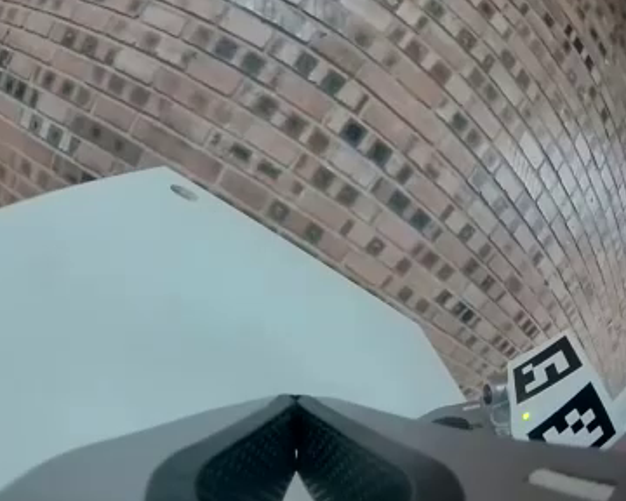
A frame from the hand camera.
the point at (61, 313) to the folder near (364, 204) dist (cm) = no folder in this image
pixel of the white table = (82, 329)
